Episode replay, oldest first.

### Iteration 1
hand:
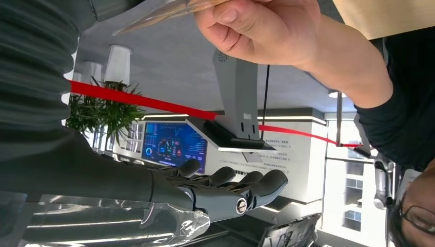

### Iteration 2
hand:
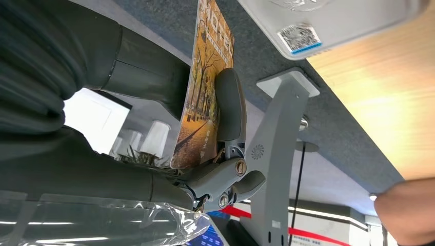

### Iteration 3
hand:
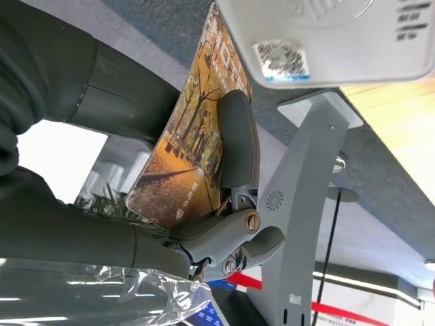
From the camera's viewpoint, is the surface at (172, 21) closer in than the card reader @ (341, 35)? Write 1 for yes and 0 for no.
0
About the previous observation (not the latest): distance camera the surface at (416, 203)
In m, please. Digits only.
0.39
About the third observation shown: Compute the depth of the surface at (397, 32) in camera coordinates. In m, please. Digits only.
0.11
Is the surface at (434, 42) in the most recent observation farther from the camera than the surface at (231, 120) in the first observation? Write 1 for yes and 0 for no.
0
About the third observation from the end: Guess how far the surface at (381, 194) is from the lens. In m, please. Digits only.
1.66
